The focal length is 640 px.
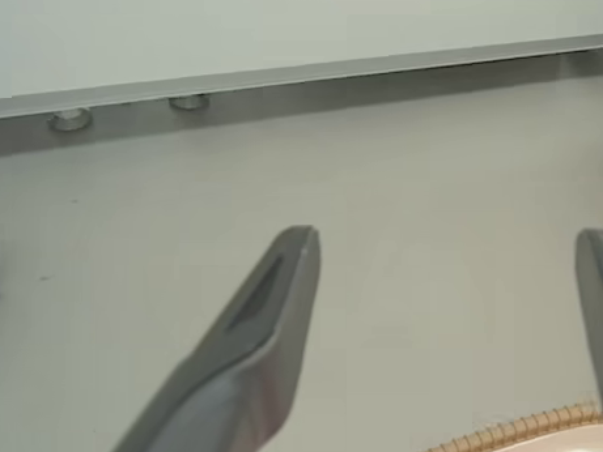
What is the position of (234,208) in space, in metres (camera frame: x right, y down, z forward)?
(-0.057, -0.017, 0.599)

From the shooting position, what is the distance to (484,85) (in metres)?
0.72

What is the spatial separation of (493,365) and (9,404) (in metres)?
0.35

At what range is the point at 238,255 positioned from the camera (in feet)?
1.85

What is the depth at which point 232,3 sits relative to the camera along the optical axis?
540 mm

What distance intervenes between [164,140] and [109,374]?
0.803 feet

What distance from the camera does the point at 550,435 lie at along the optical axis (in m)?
0.32

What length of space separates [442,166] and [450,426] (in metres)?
0.27

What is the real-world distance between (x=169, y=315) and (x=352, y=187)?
0.20 meters

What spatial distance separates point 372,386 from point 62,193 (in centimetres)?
32.2

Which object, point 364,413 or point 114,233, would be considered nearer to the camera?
point 364,413

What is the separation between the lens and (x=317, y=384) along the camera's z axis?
49.0cm

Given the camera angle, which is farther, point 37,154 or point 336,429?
point 37,154

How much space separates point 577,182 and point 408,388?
0.982 ft

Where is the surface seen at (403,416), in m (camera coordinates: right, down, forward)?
(0.077, 0.142, 0.474)

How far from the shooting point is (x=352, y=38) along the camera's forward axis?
59.4 cm

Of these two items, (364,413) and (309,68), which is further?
(309,68)

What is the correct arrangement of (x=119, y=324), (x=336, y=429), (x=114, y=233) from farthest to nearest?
(x=114, y=233), (x=119, y=324), (x=336, y=429)

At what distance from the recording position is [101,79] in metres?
0.57

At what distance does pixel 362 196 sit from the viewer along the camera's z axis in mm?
609

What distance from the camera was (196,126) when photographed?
665 millimetres

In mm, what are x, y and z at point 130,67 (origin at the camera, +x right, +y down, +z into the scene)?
(-138, -134, 565)

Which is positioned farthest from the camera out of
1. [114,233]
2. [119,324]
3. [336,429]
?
[114,233]
